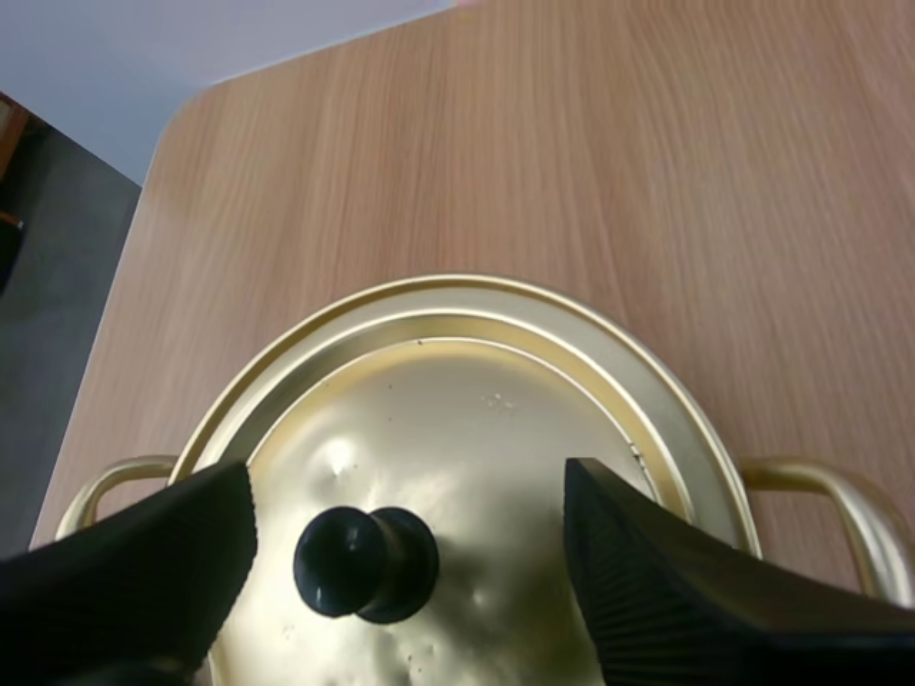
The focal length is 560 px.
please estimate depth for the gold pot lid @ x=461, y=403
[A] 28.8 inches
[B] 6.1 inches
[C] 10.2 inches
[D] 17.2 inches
B
